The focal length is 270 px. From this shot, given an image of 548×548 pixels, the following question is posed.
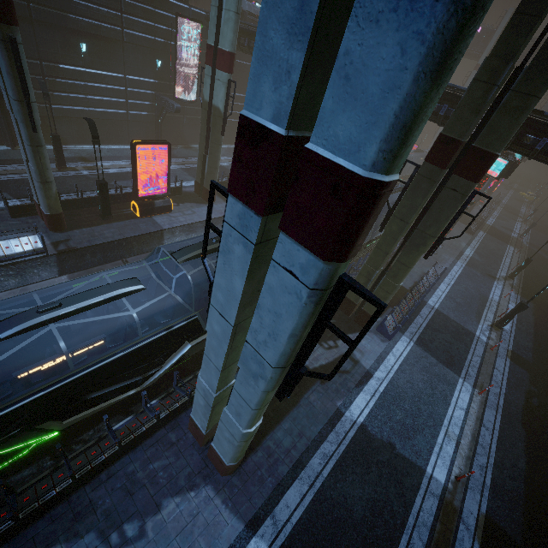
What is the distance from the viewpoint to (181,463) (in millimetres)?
9000

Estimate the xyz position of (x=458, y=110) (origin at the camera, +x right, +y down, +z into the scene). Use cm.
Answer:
(682, -606, 1013)

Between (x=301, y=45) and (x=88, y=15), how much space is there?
1107 inches

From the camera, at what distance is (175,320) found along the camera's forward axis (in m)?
9.20

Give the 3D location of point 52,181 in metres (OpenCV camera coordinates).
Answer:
(-11.34, -4.76, 14.04)

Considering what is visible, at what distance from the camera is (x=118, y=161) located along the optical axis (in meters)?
24.4

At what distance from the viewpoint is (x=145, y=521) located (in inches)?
306

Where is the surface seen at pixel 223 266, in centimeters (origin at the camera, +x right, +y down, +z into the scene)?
(-92, -13, 501)

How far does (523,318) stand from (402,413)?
679 inches

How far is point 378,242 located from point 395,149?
469 inches

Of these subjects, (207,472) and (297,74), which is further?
(207,472)

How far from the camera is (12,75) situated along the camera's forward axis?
1098cm

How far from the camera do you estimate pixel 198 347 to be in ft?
36.7

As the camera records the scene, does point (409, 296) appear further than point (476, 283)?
No

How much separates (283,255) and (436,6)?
9.05 ft

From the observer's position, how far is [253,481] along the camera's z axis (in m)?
9.13

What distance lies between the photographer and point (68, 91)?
72.3 feet

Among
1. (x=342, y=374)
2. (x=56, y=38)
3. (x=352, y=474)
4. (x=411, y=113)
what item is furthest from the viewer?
(x=56, y=38)

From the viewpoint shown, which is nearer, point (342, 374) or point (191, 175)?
point (342, 374)

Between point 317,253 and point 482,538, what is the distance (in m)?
13.2

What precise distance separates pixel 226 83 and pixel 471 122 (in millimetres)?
14462

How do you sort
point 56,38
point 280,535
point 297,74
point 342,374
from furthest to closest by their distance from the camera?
point 56,38, point 342,374, point 280,535, point 297,74

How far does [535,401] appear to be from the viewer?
1538cm
